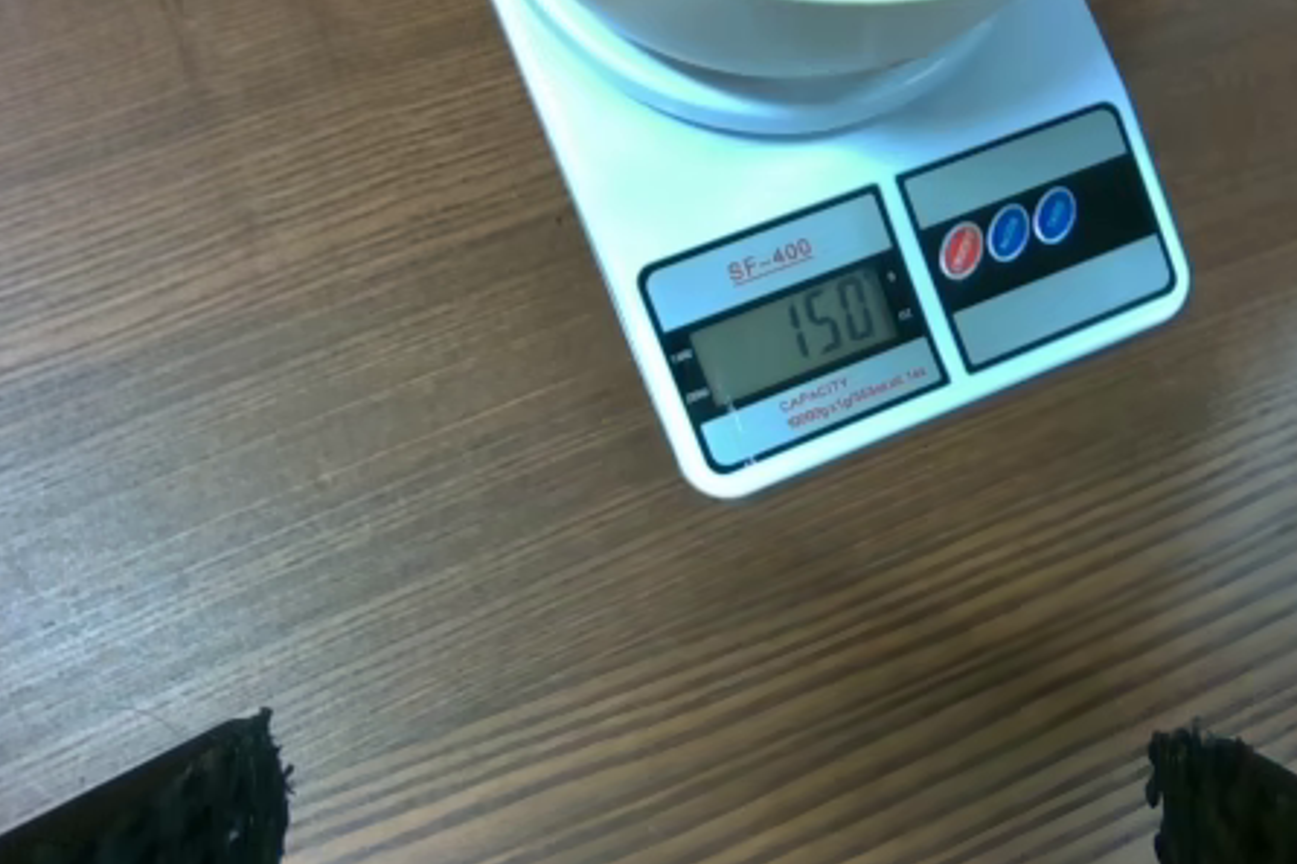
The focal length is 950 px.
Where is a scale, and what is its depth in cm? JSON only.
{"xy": [612, 167], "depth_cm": 23.4}
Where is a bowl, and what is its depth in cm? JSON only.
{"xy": [772, 36], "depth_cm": 17.8}
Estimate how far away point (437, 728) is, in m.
0.236
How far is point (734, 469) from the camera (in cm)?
23.7
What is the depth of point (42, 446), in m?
0.230
